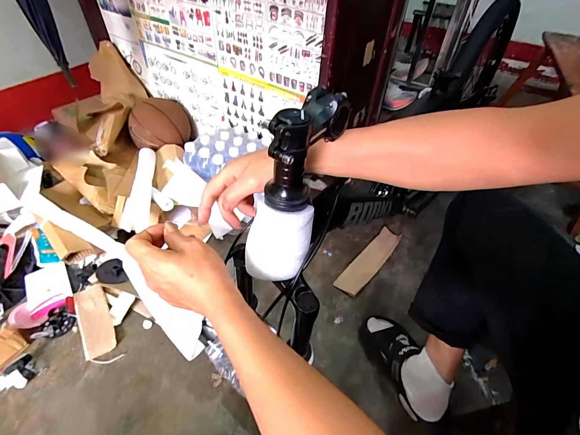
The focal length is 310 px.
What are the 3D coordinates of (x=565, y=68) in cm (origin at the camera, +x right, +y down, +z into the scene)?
(122.5, -66.2, 136.7)

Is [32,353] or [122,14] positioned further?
[122,14]

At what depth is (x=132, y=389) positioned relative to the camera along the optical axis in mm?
733

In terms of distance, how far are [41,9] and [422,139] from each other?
1071 millimetres

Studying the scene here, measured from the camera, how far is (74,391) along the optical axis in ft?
2.35

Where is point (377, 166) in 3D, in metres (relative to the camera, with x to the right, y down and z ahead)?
(0.105, -0.061, 0.368)

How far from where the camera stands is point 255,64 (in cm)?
96.7

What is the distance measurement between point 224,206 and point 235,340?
169mm

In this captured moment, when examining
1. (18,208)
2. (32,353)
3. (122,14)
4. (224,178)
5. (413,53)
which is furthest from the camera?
(413,53)

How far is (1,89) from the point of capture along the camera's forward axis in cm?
123.3

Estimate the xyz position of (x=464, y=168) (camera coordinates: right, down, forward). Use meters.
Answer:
(0.192, -0.053, 0.338)

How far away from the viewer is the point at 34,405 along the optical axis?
2.289ft

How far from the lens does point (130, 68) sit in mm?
1333

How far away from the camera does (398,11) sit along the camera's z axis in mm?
1020

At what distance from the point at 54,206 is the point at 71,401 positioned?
0.53 m

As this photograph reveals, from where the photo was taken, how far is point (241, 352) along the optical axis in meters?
0.29

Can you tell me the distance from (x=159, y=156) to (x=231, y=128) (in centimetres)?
29.2

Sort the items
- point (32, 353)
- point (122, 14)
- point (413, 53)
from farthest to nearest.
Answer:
point (413, 53)
point (122, 14)
point (32, 353)

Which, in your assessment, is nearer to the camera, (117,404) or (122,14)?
(117,404)

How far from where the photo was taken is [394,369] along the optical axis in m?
0.71

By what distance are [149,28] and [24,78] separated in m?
0.57

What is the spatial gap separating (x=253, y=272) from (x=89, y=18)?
55.04 inches
